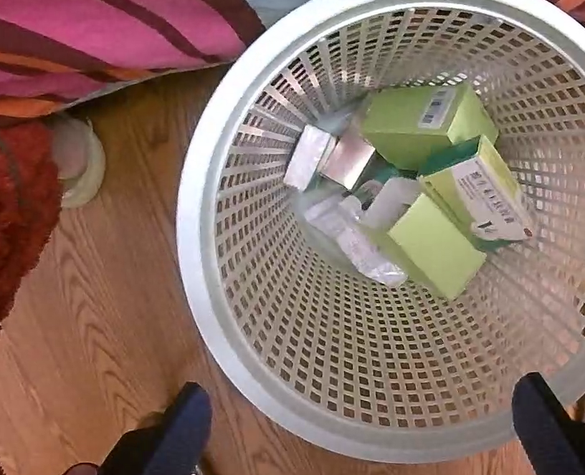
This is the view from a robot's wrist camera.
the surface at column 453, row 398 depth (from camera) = 9.4 inches
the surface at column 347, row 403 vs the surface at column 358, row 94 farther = the surface at column 358, row 94
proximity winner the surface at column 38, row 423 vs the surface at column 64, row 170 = the surface at column 64, row 170
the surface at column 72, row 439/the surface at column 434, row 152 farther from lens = the surface at column 72, row 439
